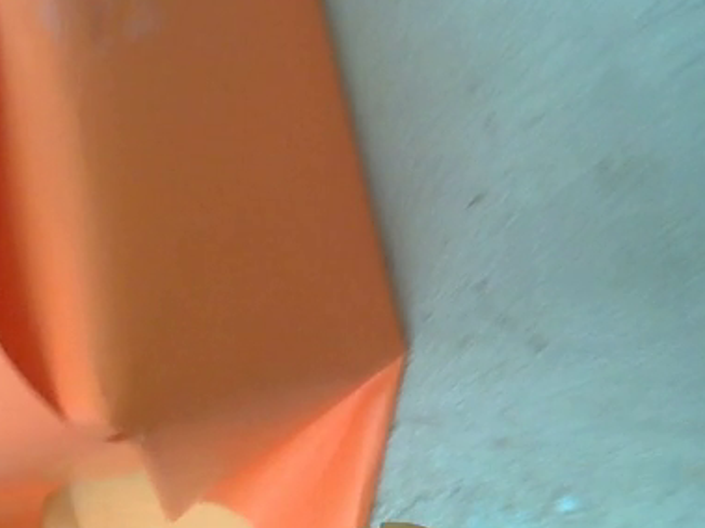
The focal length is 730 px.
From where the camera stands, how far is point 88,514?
21.7 cm

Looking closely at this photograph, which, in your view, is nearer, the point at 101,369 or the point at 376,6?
the point at 101,369

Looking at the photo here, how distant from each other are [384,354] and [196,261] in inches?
1.94

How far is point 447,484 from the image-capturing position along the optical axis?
153 mm

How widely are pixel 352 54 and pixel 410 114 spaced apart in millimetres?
21

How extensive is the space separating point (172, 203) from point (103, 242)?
0.013 meters

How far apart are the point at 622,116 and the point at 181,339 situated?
0.086 metres

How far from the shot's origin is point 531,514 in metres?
0.141

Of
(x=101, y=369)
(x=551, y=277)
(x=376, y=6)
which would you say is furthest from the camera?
(x=376, y=6)

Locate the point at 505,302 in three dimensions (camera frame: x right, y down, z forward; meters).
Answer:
(0.030, 0.008, 0.144)

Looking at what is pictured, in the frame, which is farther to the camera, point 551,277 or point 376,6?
point 376,6

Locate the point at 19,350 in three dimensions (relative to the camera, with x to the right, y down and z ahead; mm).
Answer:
(-56, 15, 125)

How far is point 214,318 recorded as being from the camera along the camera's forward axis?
0.127m

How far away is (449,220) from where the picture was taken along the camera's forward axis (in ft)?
0.497

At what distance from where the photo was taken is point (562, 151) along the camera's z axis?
0.136 m

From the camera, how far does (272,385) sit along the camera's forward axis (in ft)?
0.441

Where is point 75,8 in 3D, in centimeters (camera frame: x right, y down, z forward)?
(-4.4, -4.0, 11.9)

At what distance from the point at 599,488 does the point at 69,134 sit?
111 millimetres

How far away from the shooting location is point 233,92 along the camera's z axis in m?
0.137

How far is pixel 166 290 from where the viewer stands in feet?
0.401

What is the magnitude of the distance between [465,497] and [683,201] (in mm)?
73

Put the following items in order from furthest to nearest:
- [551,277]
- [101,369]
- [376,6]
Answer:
[376,6] > [551,277] > [101,369]

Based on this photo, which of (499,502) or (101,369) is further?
(499,502)
